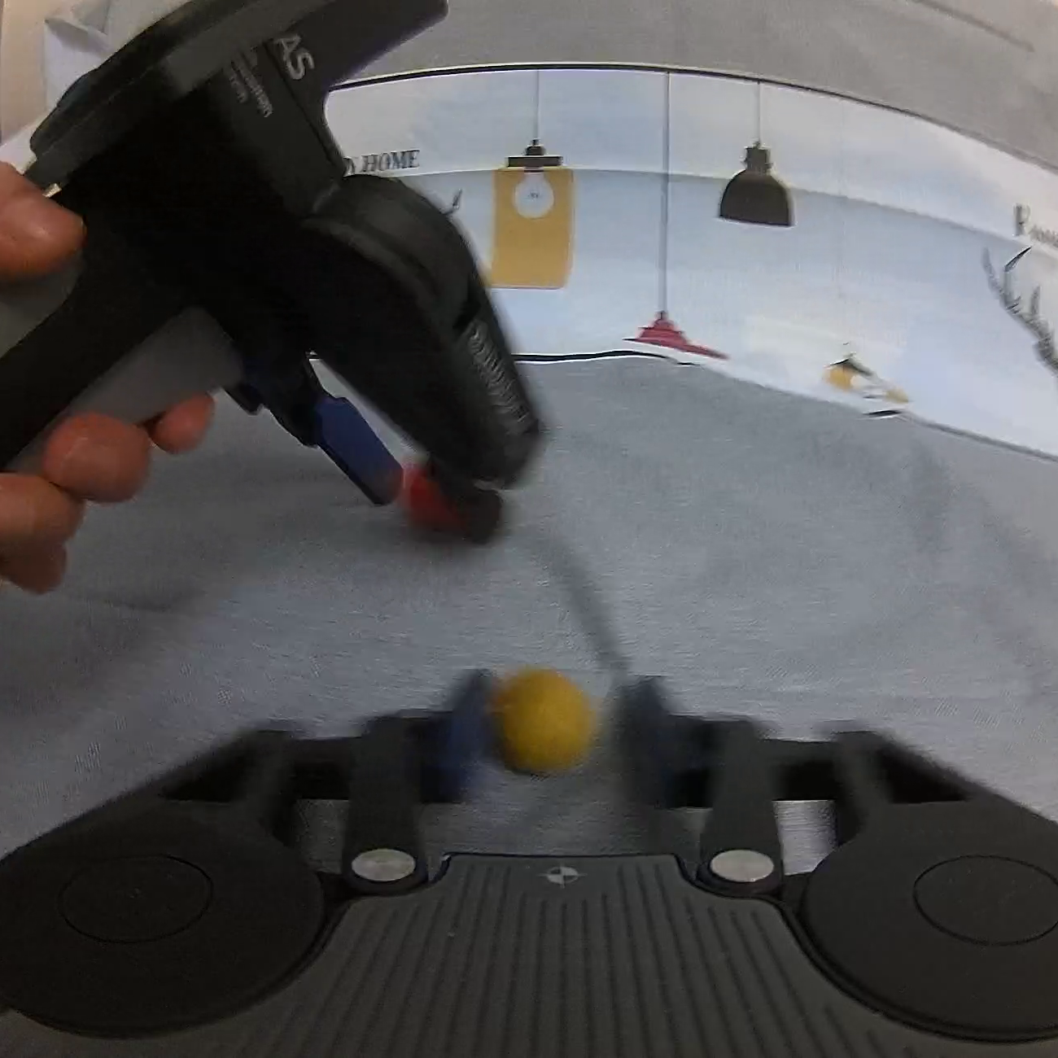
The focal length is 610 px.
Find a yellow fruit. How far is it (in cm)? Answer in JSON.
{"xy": [542, 731], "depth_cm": 13.3}
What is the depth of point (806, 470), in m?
0.261
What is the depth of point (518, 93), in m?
0.364
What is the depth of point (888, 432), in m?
0.299
